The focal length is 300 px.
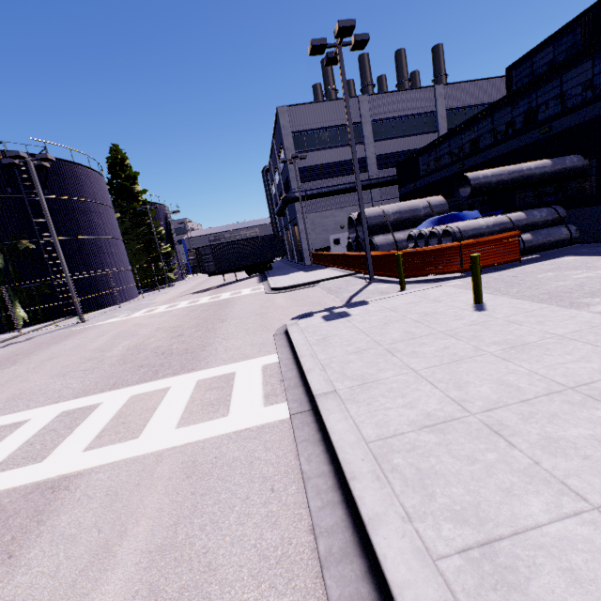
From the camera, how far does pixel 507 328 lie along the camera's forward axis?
18.1 feet

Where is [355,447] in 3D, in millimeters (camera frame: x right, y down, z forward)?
(578, 1547, 3164)

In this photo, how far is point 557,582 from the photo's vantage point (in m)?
1.77

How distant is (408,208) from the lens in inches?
756

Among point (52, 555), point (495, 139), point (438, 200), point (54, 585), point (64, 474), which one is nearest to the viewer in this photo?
point (54, 585)

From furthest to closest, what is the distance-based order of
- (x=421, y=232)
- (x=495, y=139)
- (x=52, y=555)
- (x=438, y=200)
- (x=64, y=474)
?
(x=438, y=200) → (x=495, y=139) → (x=421, y=232) → (x=64, y=474) → (x=52, y=555)

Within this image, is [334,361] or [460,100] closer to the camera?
[334,361]

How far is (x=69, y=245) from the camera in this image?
23547 mm

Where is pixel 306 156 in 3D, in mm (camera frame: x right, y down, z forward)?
(555, -13109, 27328)

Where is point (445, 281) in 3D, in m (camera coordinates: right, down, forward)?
(5.40, -0.72, 11.18)

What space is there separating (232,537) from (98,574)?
1180mm

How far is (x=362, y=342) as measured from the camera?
620 centimetres

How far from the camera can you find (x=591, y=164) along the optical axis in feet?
41.5

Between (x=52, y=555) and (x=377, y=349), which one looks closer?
(x=52, y=555)

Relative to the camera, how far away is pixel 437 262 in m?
12.0

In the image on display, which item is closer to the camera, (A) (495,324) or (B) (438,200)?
(A) (495,324)

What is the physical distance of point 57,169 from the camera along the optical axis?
23391 mm

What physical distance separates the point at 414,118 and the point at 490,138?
16096 mm

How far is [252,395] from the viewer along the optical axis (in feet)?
17.6

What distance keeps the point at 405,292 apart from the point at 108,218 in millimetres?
29136

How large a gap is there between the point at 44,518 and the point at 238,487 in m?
2.25

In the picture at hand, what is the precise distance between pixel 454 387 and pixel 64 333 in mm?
19897

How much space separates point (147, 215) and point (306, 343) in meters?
39.8
